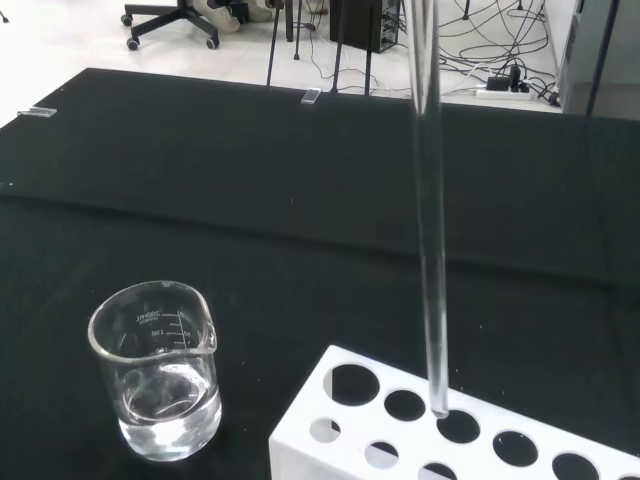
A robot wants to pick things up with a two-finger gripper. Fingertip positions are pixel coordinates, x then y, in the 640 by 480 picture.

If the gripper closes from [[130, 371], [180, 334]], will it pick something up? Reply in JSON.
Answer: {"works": false, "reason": "too_narrow"}

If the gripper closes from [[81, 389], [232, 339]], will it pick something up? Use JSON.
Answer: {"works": true}

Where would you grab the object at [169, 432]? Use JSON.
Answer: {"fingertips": [[78, 373], [229, 332]]}

